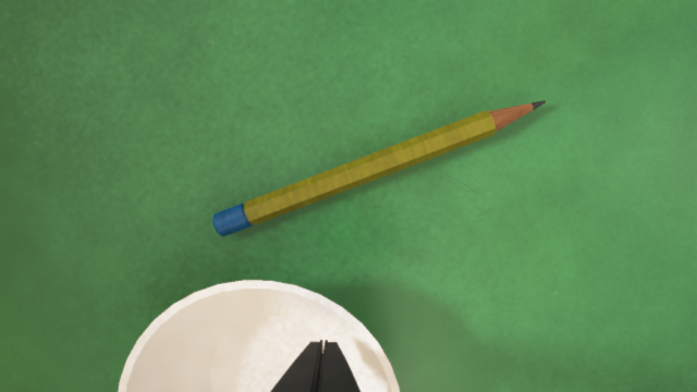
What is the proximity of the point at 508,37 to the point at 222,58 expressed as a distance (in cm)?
12.0

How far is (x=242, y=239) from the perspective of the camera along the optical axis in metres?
0.188

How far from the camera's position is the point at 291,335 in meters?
0.189

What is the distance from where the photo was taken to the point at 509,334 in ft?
0.628

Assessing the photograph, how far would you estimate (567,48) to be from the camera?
177 millimetres

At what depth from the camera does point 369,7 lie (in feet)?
0.579

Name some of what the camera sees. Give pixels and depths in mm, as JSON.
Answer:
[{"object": "pencil", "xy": [367, 168], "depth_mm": 174}]

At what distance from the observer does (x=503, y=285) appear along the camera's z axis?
0.189m

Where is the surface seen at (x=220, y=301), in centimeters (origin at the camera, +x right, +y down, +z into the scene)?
(-5.1, 4.2, 17.1)

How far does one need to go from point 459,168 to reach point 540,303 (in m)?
0.071

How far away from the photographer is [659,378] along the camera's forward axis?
192 millimetres

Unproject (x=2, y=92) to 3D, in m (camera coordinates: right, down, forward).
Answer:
(-0.149, -0.045, 0.183)

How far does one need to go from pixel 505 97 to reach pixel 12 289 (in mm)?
235

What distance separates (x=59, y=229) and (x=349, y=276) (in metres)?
0.131

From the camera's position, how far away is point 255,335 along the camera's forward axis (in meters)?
0.189
